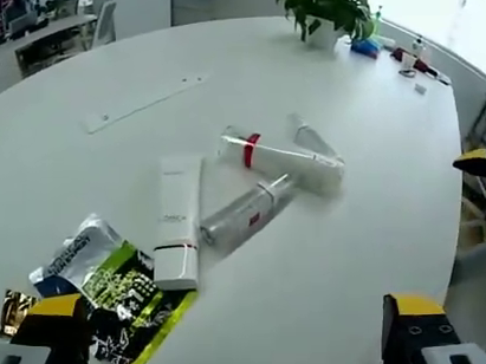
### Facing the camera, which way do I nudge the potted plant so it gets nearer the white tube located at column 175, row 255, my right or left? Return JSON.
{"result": "right"}

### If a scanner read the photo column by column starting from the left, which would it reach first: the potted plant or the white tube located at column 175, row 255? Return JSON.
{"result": "the white tube"}

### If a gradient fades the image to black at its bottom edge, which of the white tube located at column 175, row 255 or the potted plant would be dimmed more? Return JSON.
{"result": "the white tube"}

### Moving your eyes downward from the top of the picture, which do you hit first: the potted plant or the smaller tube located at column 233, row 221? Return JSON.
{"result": "the potted plant"}

